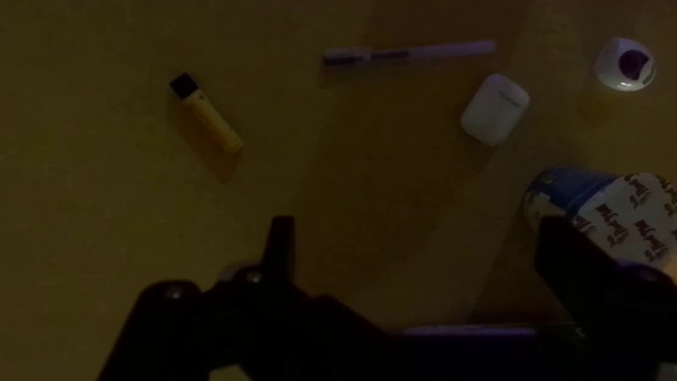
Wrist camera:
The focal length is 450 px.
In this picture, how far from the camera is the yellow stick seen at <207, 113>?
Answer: 13.0 inches
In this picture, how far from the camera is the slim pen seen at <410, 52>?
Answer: 14.0 inches
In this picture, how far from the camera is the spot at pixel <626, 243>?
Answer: 13.7 inches
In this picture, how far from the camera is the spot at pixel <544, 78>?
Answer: 15.1 inches
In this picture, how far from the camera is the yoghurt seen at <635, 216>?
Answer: 13.4 inches
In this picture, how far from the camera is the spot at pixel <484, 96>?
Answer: 14.3 inches
